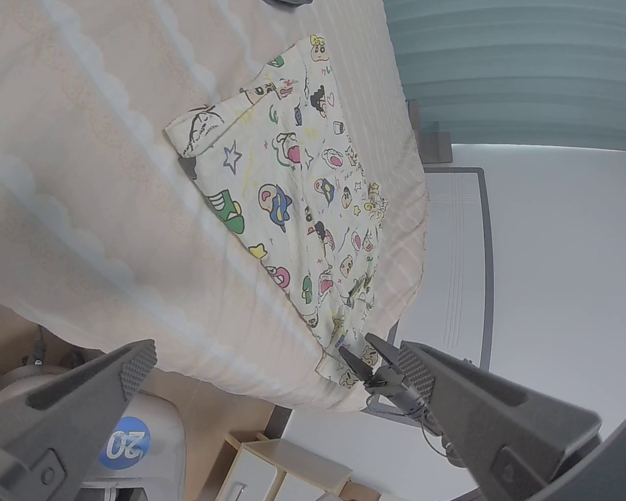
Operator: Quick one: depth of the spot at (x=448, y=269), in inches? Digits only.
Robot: 47.7
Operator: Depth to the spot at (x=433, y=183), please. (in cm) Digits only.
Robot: 155.9
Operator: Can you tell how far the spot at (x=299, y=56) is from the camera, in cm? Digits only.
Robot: 27.7
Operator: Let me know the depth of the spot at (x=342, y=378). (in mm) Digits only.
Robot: 536
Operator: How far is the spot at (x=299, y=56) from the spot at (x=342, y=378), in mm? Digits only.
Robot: 589
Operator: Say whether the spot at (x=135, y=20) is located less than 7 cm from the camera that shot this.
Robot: No
